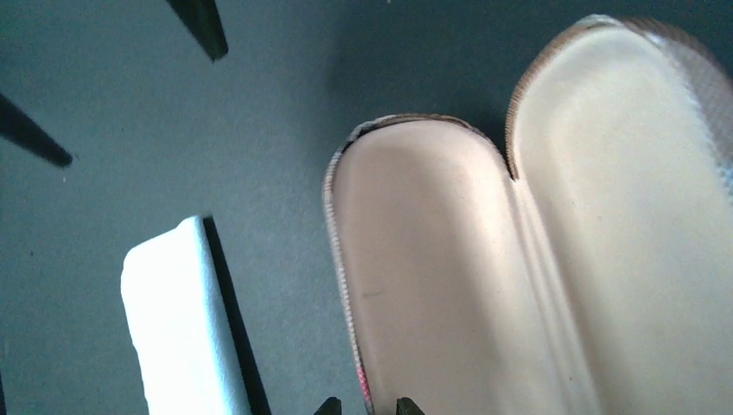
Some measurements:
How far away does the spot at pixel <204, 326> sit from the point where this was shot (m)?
0.166 m
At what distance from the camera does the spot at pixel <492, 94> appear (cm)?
13.2 cm
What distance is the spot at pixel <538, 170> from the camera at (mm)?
117 mm
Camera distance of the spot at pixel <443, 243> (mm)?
123 mm
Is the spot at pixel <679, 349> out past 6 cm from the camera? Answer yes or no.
Yes
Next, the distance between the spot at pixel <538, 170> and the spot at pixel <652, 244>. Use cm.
3.6 cm
